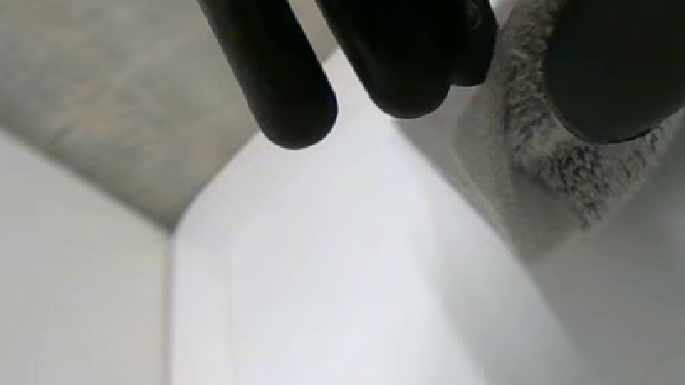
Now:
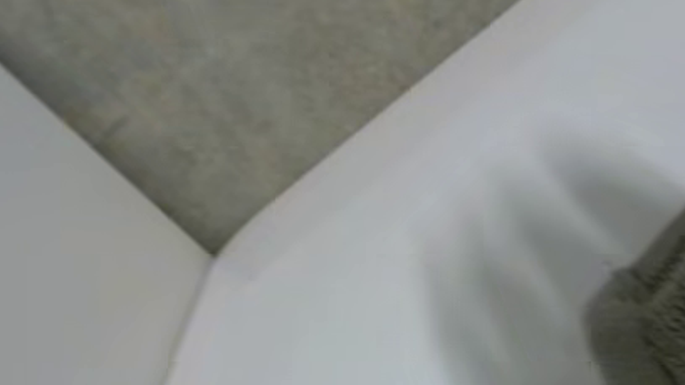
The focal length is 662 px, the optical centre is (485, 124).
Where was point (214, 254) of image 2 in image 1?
[171, 229]
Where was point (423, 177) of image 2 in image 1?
[355, 143]
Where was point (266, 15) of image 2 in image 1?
[185, 21]
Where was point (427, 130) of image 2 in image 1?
[347, 104]
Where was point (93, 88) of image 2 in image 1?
[35, 104]
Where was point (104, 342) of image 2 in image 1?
[116, 310]
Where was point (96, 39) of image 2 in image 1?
[31, 61]
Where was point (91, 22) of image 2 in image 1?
[24, 46]
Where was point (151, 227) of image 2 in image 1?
[115, 216]
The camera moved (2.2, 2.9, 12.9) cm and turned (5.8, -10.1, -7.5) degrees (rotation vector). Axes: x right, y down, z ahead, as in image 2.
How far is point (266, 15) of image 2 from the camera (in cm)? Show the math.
In image 1: (185, 21)
Lens distortion: small
Corrected for the turn = (185, 21) rotated by (-5.8, 10.1, 7.5) degrees = (329, 65)
Disparity in x = 329 − 266 = 63 px
Pixels from centre = 329 − 485 = -156 px
Depth = (focal length × move right − pixels from centre × move ahead) / disparity = (662 × 2.2 − (-156) × 12.9) / 63 = (1456.4 − (-2012.4)) / 63 = 3468.8 / 63 = 55.1 cm
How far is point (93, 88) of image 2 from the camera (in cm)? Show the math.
In image 1: (35, 104)
Lens distortion: small
Corrected for the turn = (35, 104) rotated by (-5.8, 10.1, 7.5) degrees = (191, 124)
Disparity in x = 191 − 93 = 98 px
Pixels from centre = 191 − 485 = -294 px
Depth = (focal length × move right − pixels from centre × move ahead) / disparity = (662 × 2.2 − (-294) × 12.9) / 98 = (1456.4 − (-3792.6)) / 98 = 5249 / 98 = 53.6 cm
